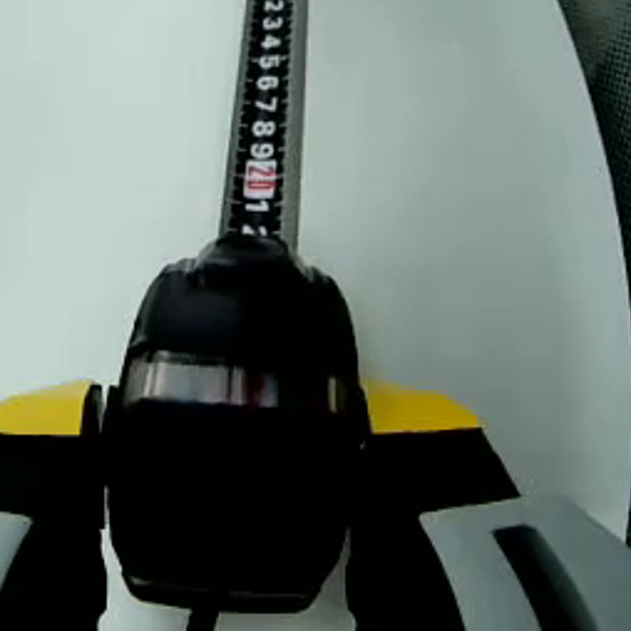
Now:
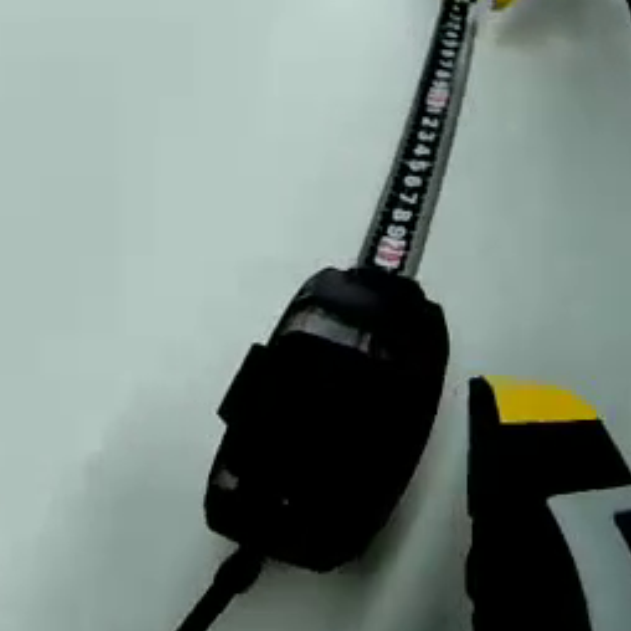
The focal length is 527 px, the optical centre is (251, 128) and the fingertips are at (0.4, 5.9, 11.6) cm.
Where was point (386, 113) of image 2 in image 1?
[225, 9]
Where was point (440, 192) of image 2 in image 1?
[305, 85]
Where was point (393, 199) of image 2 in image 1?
[250, 111]
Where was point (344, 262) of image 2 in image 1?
[195, 239]
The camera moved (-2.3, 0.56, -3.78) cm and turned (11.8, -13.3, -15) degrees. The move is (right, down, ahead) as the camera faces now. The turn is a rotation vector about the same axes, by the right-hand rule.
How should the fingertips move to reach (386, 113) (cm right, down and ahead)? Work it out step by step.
Same point in image 1: (225, 9)
Lens distortion: too large to triangulate
Depth ~ 27.5 cm
Right of the camera ~ 7.2 cm
Down from the camera ~ -0.8 cm
From the fingertips = (right, down, depth) - fingertips = (7.2, -0.8, 27.5) - (0.4, 5.9, 11.6) = (6.8, -6.7, 15.9) cm
Is that point where the fingertips would close? no
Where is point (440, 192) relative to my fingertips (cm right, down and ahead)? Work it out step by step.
Same point in image 1: (305, 85)
Lens distortion: too large to triangulate
Depth ~ 23.8 cm
Right of the camera ~ 9.0 cm
Down from the camera ~ 3.1 cm
From the fingertips = (right, down, depth) - fingertips = (9.0, 3.1, 23.8) - (0.4, 5.9, 11.6) = (8.6, -2.8, 12.2) cm
Is that point where the fingertips would close? no
